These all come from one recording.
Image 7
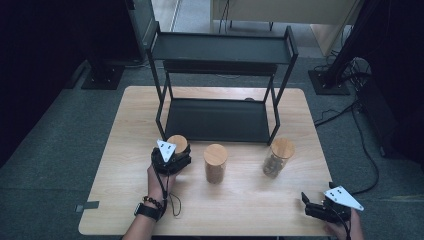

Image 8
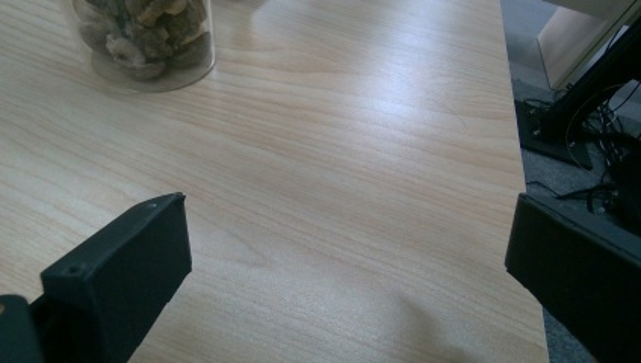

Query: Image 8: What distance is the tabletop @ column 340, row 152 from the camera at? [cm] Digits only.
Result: 15.6
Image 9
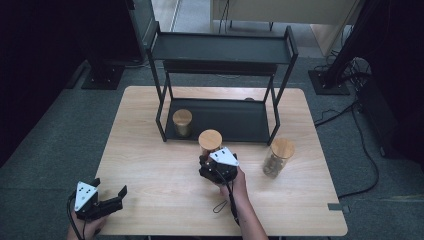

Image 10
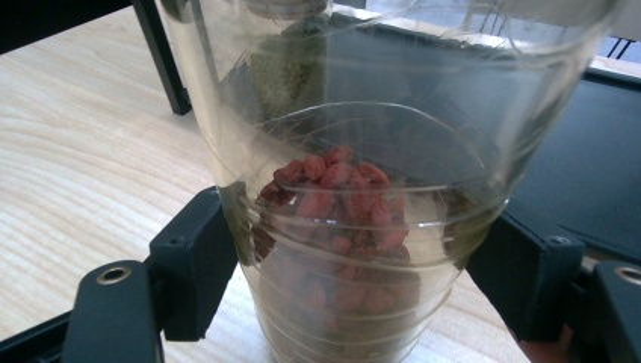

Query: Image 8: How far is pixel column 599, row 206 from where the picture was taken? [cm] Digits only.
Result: 116.9
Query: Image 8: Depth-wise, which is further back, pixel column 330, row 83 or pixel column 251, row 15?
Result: pixel column 251, row 15
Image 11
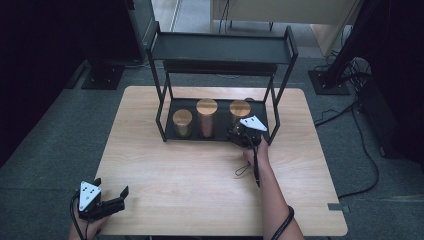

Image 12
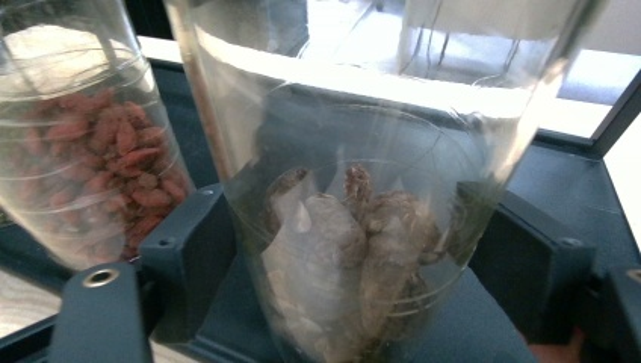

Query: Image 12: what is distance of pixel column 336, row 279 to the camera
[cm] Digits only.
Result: 7.4
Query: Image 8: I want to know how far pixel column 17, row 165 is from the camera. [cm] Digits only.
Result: 12.5
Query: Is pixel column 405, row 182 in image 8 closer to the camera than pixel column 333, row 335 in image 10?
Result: No.
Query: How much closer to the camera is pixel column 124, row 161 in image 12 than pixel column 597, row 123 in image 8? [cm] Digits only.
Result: 127.7
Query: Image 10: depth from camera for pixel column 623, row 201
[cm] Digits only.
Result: 18.7
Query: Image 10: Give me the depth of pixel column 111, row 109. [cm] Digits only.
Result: 25.6
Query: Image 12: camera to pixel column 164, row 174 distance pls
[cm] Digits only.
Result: 13.8
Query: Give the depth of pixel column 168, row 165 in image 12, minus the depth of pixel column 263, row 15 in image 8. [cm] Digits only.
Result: -8.1
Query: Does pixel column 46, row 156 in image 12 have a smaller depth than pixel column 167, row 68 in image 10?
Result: Yes.
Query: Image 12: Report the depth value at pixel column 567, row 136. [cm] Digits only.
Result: 21.3
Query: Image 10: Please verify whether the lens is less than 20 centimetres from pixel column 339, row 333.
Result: Yes.
